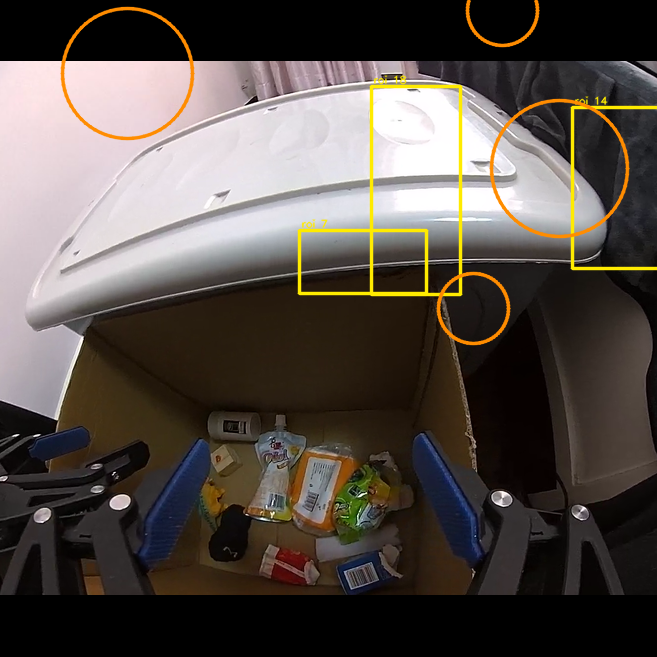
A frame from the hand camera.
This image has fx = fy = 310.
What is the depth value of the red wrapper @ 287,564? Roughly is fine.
13 in
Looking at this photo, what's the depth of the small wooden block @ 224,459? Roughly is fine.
17 in
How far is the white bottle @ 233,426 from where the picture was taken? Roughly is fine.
18 in
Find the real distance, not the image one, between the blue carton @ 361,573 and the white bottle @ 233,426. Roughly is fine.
11 in
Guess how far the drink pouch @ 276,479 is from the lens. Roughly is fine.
15 in
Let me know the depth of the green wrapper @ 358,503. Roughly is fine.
13 in
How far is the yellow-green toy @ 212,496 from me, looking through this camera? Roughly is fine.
16 in
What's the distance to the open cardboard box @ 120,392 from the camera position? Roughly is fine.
12 in
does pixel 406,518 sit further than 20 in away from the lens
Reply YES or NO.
NO
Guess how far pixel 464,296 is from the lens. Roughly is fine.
10 in
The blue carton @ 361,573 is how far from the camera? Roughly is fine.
11 in
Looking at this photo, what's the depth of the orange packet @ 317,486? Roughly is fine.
15 in
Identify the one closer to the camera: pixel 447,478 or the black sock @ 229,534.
Pixel 447,478
